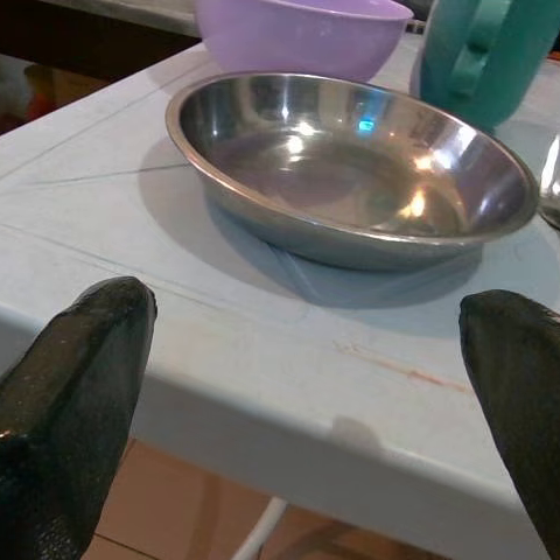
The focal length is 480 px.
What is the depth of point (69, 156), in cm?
22.1
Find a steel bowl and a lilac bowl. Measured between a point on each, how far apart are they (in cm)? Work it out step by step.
Steel bowl: at (352, 175), depth ≈ 24.7 cm
Lilac bowl: at (344, 40), depth ≈ 26.4 cm
Gap in the image plane ≈ 7.9 cm
Depth gap = 26.4 − 24.7 = 1.7 cm
Straight-line distance = √(gap in the image plane² + depth gap²) = √(7.9² + 1.7²) = 8.1 cm
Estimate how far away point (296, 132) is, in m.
0.259
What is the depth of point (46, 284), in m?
0.154
